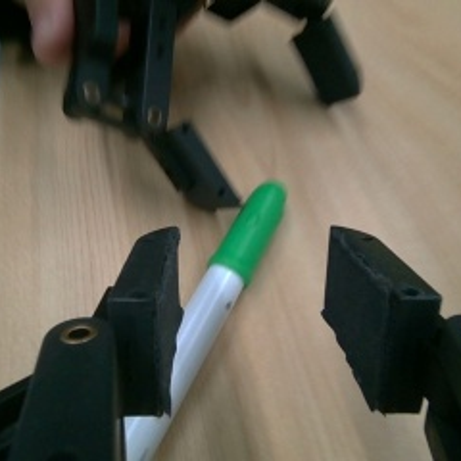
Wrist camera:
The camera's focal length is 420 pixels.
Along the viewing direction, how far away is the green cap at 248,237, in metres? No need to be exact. 0.16 m
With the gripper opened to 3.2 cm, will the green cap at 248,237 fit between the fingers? Yes
